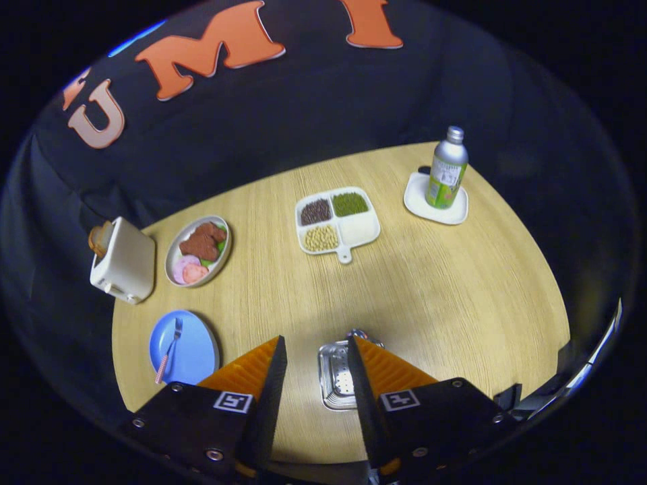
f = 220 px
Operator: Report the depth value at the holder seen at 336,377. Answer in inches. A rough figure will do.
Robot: 9in.
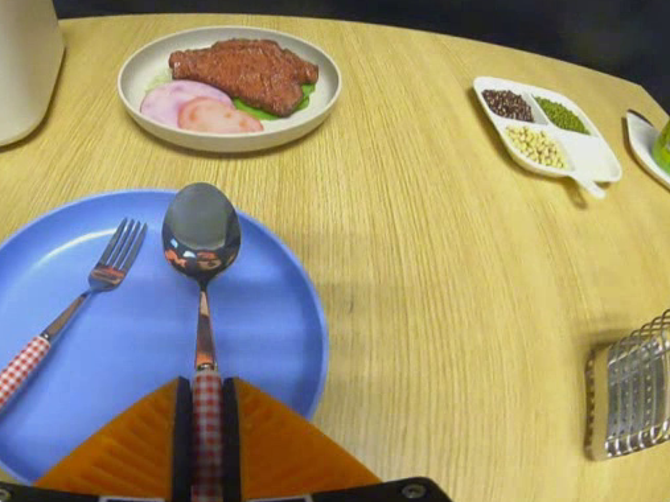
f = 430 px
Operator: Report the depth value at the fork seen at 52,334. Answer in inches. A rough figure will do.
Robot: 7in.
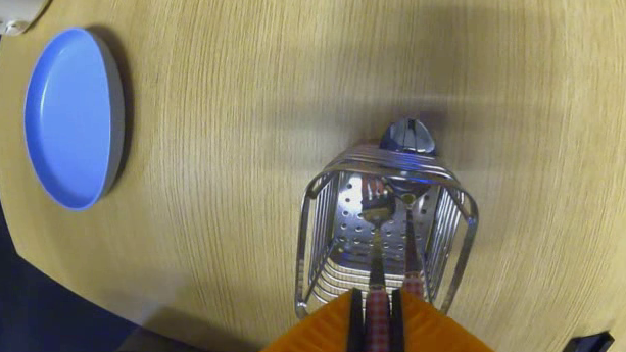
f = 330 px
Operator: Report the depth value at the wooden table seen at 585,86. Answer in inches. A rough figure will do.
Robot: 7in.
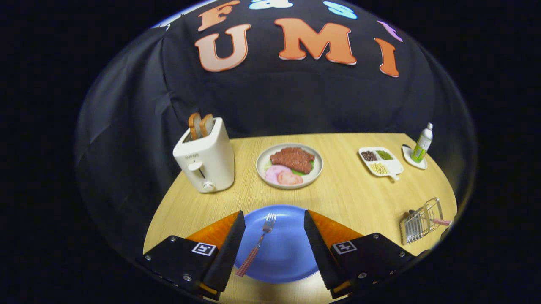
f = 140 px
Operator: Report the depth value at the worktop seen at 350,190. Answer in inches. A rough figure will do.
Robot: 12in.
